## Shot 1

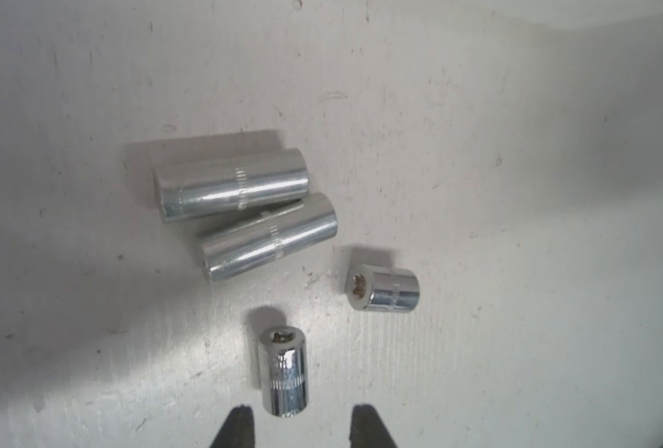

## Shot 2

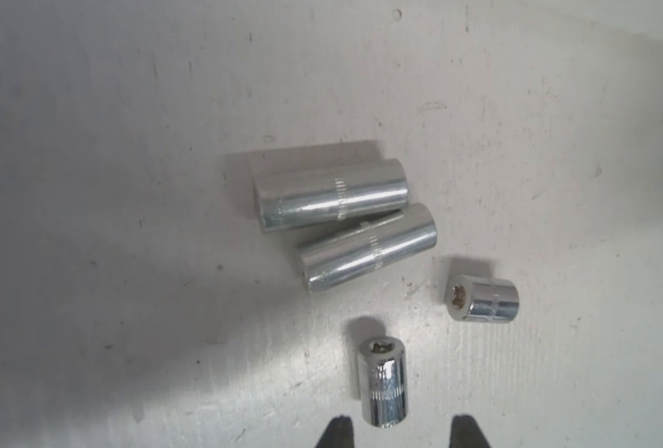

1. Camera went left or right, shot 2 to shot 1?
right
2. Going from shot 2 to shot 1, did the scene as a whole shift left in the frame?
yes
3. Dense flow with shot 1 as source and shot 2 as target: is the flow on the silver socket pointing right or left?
right
